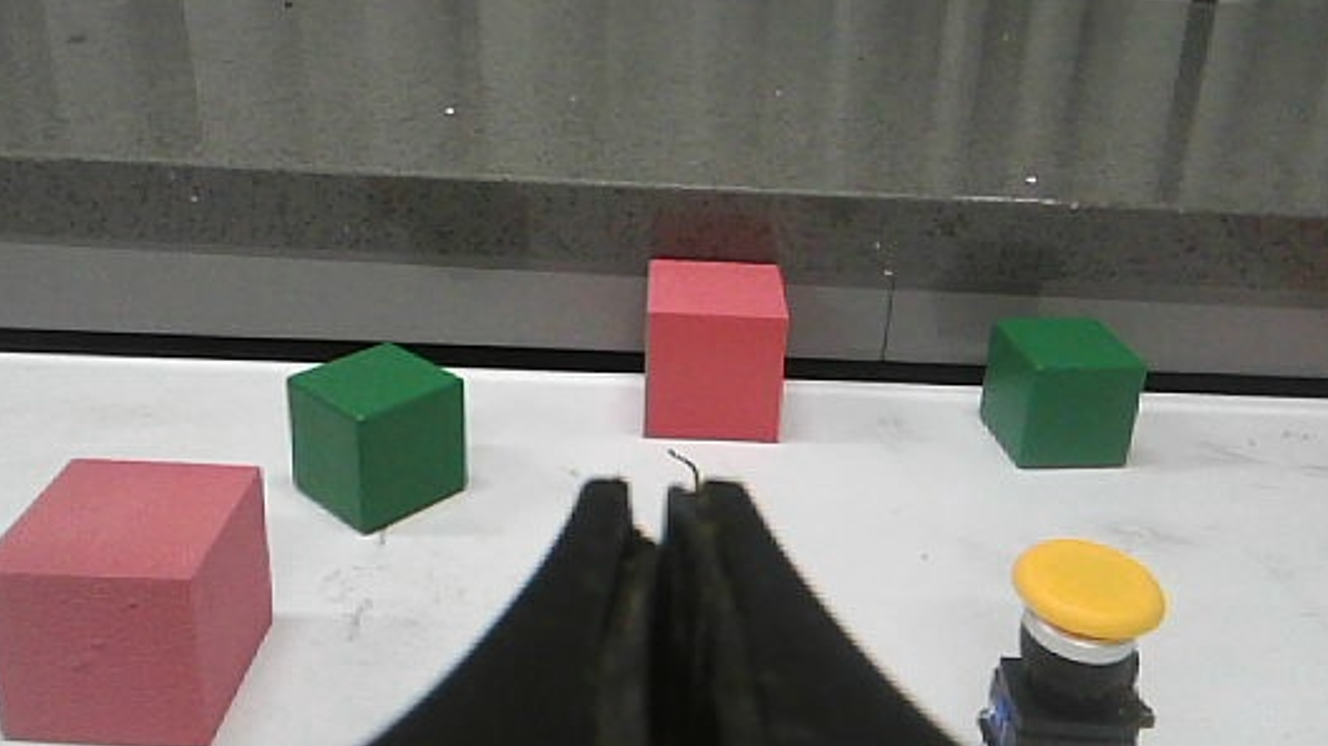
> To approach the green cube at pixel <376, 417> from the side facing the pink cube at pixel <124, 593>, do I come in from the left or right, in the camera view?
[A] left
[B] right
A
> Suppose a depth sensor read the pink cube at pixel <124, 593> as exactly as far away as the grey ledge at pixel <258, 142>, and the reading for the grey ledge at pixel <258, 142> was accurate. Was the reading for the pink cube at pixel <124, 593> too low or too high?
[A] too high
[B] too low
A
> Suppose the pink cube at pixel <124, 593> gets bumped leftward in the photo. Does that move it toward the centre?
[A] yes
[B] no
B
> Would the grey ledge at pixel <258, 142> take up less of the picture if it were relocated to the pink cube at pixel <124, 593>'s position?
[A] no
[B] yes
A
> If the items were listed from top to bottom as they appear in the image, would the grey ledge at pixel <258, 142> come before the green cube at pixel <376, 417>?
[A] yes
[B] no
A
